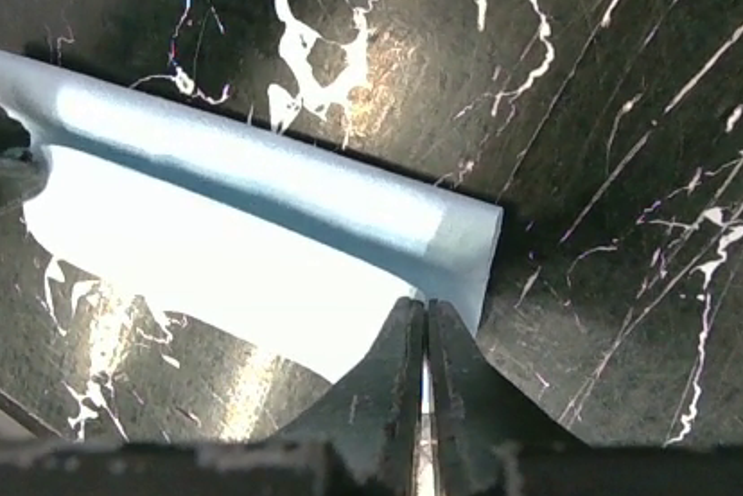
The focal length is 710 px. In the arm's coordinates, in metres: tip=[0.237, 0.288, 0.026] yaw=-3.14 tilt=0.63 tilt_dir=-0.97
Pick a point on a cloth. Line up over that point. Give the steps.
Cloth: at (209, 214)
Spot straight below the gripper: (446, 251)
Error right in the picture: about -0.060 m
Error up in the picture: about 0.003 m
Picture right, in the arm's axes = (cos(yaw), sin(yaw)) = (cos(-3.14), sin(-3.14)) = (-1.000, -0.002)
Picture up, in the arm's axes = (-sin(yaw), cos(yaw)) = (0.002, -1.000)
Move = error right * picture right + error up * picture up = -0.060 * (-1.000, -0.002) + 0.003 * (0.002, -1.000) = (0.060, -0.003) m
New position = tip + move = (0.237, 0.288) + (0.060, -0.003) = (0.297, 0.285) m
Distance to move = sqrt(0.060^2 + (-0.003)^2) = 0.060 m
Lined up already (within 0.02 m)? 0.060 >= 0.02, so no
